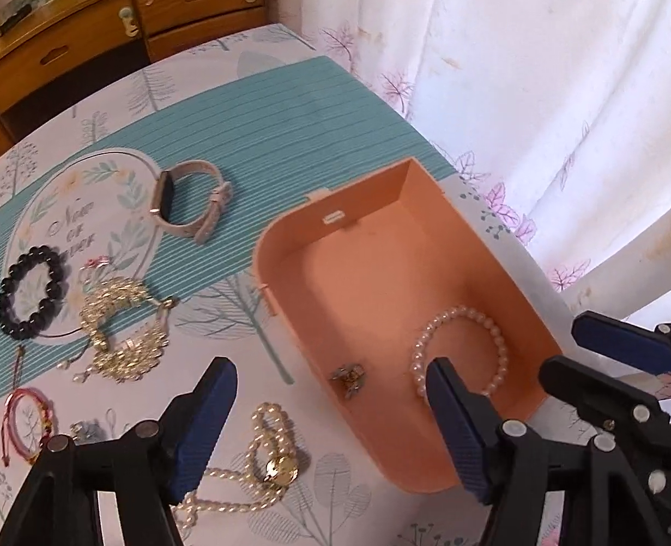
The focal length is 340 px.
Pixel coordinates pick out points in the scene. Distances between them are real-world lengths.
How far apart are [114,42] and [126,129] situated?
61.5 centimetres

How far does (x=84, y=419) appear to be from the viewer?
0.17 metres

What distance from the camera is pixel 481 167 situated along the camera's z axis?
0.41 metres

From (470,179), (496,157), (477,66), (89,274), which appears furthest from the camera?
(470,179)

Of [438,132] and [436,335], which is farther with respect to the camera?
[438,132]

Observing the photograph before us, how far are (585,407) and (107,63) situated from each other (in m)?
1.05

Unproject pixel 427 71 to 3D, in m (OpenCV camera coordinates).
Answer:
(0.114, -0.249, 0.350)

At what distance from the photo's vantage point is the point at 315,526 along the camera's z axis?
159mm

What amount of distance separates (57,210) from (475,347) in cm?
38.6

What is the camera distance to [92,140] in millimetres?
282

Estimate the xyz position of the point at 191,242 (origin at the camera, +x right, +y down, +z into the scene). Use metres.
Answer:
(-0.109, -0.023, 0.235)

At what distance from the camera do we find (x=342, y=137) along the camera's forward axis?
0.29m

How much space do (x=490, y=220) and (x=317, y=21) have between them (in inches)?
22.07

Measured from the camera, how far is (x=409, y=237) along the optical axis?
24.5cm

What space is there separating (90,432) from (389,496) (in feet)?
0.67

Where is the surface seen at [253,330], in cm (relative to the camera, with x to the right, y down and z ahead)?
(-5.3, 3.7, 21.0)

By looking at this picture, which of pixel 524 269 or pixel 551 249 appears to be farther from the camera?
pixel 551 249

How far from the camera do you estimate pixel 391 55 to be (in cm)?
44.5

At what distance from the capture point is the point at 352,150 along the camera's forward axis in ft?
0.93

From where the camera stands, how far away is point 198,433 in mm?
78

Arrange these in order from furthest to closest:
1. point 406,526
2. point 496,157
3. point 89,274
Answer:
point 496,157
point 89,274
point 406,526

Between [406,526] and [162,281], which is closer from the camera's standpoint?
[406,526]

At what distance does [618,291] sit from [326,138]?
30.2 cm
